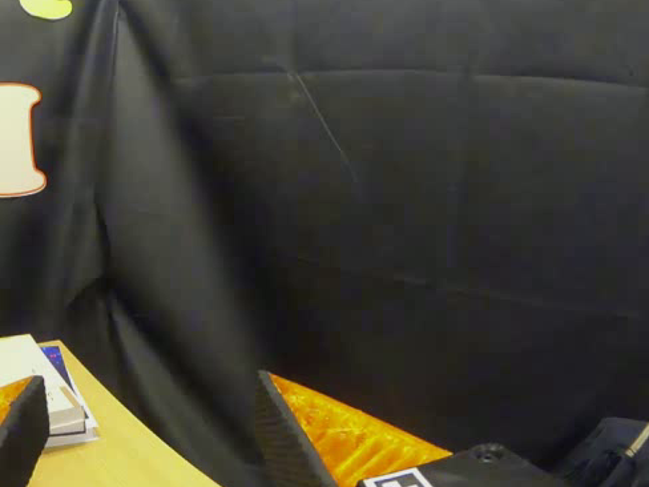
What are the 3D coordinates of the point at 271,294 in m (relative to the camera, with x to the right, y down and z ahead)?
(-0.097, 0.111, 0.803)

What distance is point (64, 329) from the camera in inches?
37.26

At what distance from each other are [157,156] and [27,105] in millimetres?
354

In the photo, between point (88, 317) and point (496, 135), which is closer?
point (496, 135)

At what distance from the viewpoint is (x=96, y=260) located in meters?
0.963

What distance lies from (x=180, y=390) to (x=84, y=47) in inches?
41.58

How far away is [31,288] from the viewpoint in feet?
2.763

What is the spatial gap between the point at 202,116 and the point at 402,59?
0.439 meters

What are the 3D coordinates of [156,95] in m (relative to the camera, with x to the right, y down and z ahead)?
(-0.377, -0.399, 0.871)

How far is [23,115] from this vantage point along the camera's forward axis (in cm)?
73.8

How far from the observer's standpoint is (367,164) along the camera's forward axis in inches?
27.09

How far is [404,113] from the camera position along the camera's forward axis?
64.9 cm

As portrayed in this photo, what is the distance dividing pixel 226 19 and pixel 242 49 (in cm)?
10.1

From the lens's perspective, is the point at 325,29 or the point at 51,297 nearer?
the point at 325,29

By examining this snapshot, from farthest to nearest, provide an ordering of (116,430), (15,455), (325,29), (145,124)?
(145,124), (325,29), (116,430), (15,455)

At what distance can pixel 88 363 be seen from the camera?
3.213ft

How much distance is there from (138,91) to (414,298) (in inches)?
32.13

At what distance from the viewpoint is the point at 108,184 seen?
94.0 centimetres

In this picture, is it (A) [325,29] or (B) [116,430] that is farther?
(A) [325,29]

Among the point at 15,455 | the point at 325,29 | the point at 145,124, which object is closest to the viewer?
the point at 15,455

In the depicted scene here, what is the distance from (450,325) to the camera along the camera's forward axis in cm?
66.8

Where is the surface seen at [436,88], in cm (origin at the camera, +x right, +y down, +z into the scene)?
(19.7, -26.1, 61.9)
